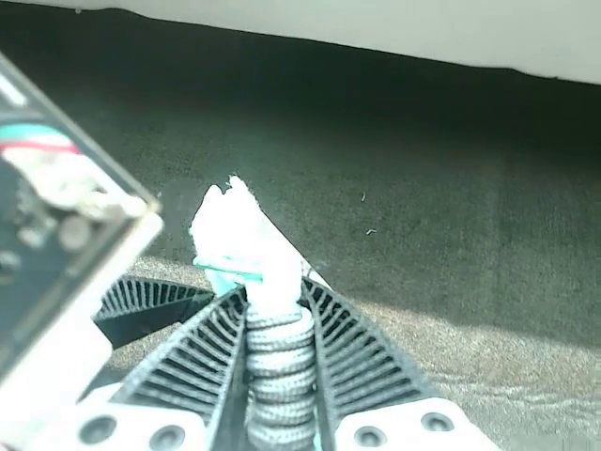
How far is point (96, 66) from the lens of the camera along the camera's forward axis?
42.0 centimetres

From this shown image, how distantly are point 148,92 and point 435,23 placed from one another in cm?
27.4

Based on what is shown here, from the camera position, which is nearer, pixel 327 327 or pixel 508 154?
pixel 327 327

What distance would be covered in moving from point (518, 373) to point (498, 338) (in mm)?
28

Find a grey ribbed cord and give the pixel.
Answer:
(277, 366)

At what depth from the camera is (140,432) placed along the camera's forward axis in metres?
0.072

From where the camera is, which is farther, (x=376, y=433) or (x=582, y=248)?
(x=582, y=248)

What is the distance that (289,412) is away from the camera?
10.2cm

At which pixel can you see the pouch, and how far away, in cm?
(247, 249), 11.3 cm

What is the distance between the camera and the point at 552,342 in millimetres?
325

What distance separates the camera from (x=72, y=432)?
0.072 m

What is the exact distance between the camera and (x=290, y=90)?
0.403 m

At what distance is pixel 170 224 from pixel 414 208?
0.691ft

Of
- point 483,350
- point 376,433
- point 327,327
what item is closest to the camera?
point 376,433

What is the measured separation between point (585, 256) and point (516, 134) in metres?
0.119

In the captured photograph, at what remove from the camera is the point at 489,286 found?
13.39 inches

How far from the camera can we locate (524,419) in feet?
1.012

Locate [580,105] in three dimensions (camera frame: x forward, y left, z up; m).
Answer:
(0.387, -0.245, 0.110)

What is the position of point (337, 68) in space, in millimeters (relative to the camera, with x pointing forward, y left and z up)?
(410, -25, 152)
